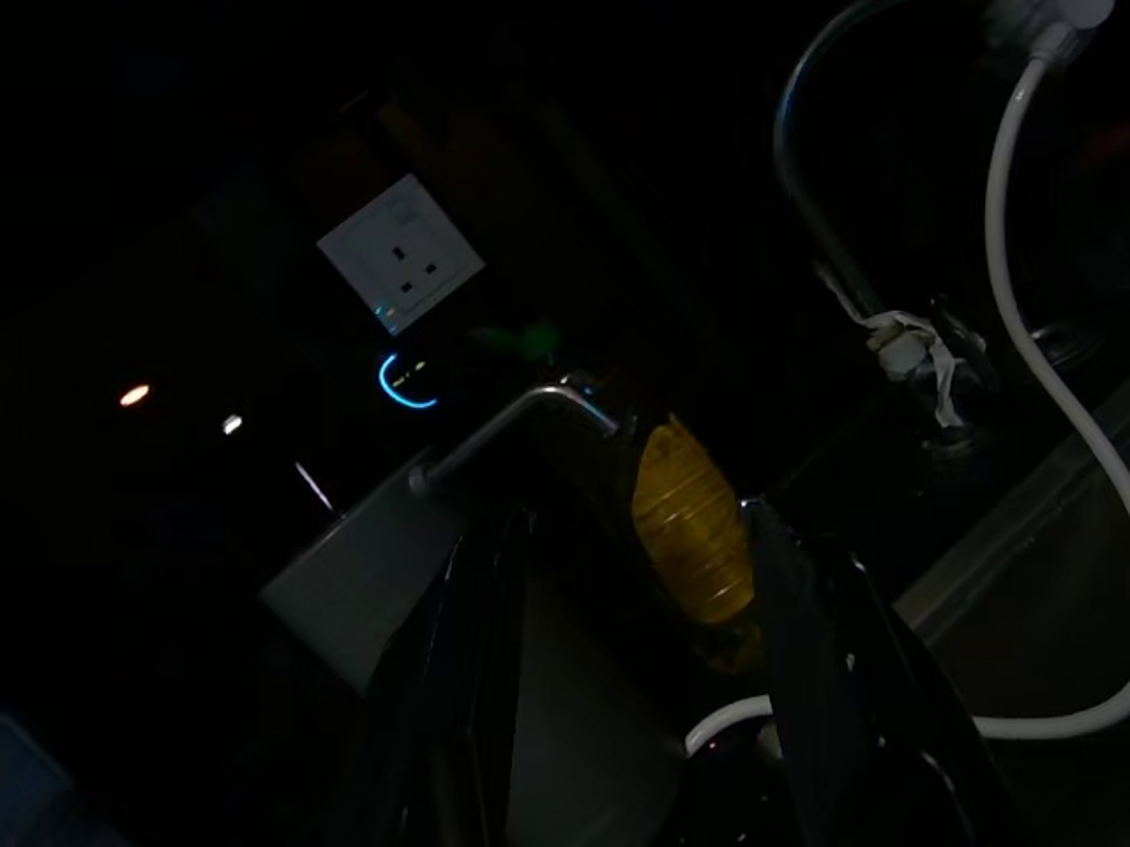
Q: Give the depth of the wall socket at (401, 254) relative to the camera.
A: Depth: 49.5 cm.
Q: To grasp the wall socket at (401, 254), what opening width is needed?
A: My estimate is 8.1 cm.
